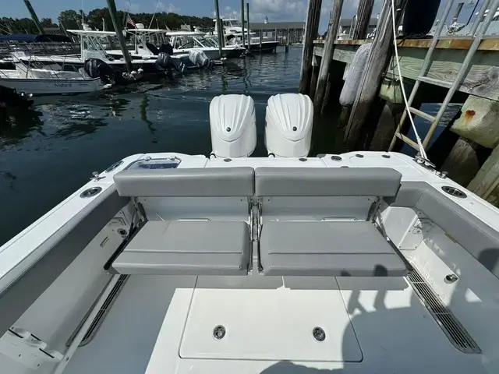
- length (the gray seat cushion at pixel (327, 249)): 2.8 feet
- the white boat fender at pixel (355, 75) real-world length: 3.2 feet
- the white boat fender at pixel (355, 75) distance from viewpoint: 13.2 feet
